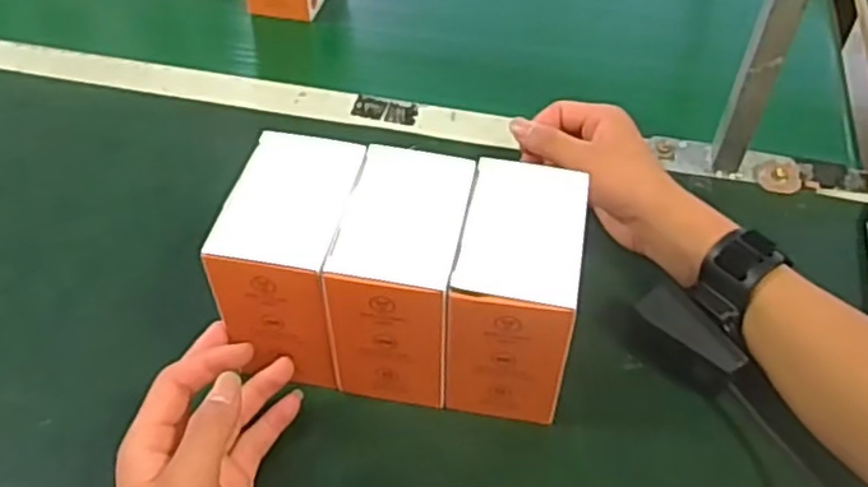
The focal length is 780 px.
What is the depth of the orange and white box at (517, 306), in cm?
44.3
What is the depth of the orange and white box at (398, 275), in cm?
45.2
